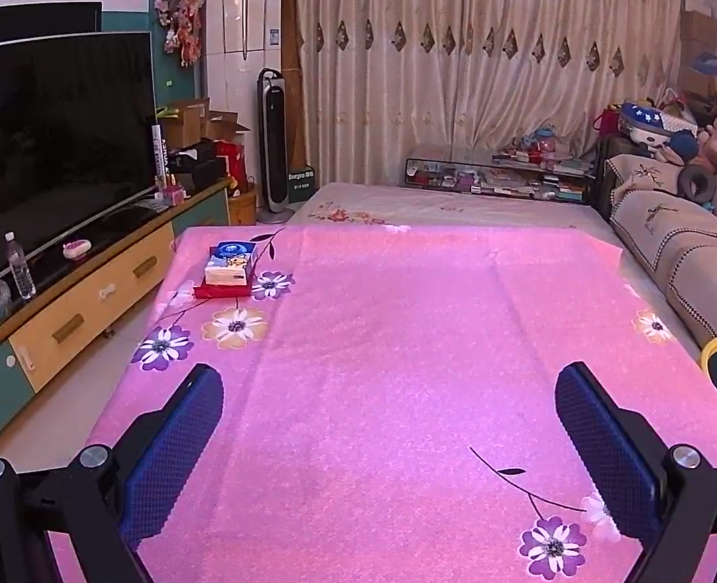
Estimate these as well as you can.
Question: need distance point <580, 31> to point <292, 66>
Options: 13.7 ft | 6.7 ft
Answer: 6.7 ft

Question: Depth to point <600, 174>, please.
Options: 7.1 ft | 3.9 ft
Answer: 7.1 ft

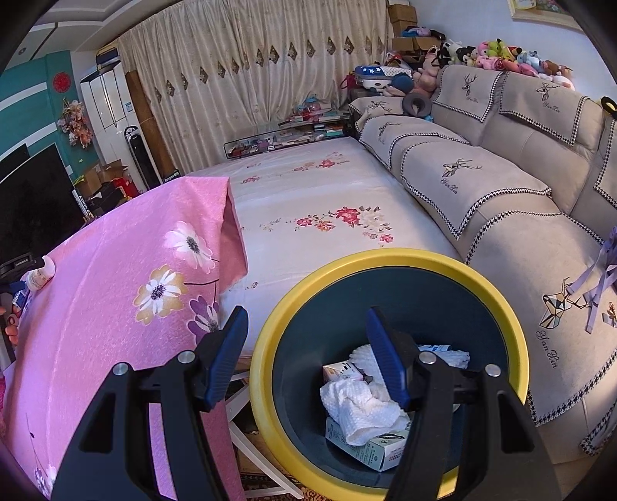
Question: need distance point <283, 446> to point <417, 159>
Options: 3.7 ft | 6.6 ft
Answer: 3.7 ft

Question: Depth to point <466, 93>, please.
Options: 3.4 ft | 6.4 ft
Answer: 3.4 ft

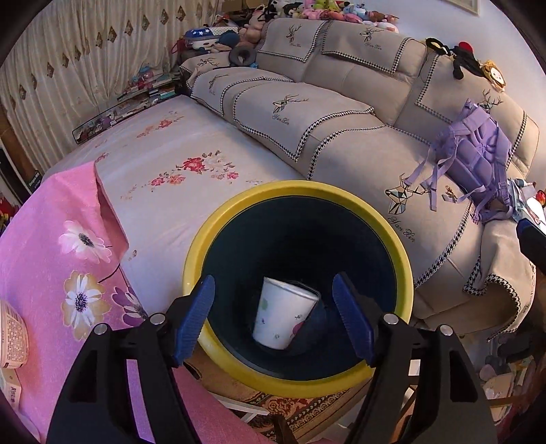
Question: need distance point <216, 274> to point <121, 247>
Options: 2.4 ft | 1.2 ft
Answer: 1.2 ft

Question: Depth to point <272, 384>, please.
Options: 0.8 ft | 0.4 ft | 1.6 ft | 3.2 ft
Answer: 0.4 ft

